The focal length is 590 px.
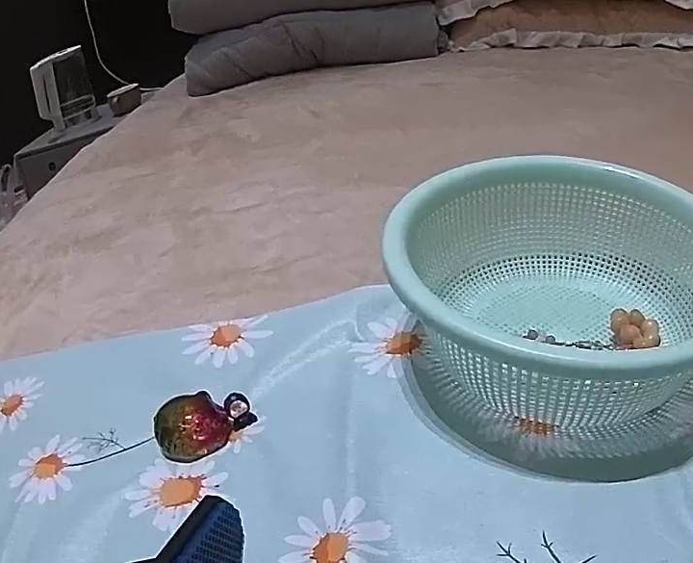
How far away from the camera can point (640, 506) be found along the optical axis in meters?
0.23

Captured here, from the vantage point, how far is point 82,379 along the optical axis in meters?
0.40

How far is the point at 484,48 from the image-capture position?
49.99 inches

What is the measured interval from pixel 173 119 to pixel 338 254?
0.76 m

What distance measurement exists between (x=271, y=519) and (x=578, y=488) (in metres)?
0.15

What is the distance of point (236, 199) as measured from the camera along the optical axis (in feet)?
2.10

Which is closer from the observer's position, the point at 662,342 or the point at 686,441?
the point at 686,441

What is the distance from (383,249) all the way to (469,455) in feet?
0.37

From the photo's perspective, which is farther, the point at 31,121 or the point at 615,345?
the point at 31,121

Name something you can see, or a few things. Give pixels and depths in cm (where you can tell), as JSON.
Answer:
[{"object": "shiny red-green pendant", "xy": [192, 425], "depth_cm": 32.3}, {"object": "greyish chain", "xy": [557, 339]}, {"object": "white kettle", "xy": [62, 93], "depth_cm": 150.6}]

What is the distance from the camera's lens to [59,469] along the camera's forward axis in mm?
327

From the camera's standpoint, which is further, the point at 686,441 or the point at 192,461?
the point at 192,461

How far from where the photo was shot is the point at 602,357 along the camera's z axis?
8.71 inches

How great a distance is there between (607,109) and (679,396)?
0.58 m

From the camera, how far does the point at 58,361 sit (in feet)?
1.41

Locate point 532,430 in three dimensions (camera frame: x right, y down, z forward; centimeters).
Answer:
(9.4, 7.7, 28.7)

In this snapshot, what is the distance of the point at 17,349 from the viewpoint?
18.32 inches

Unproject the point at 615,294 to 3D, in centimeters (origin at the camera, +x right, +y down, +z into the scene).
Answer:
(18.0, 0.7, 37.1)
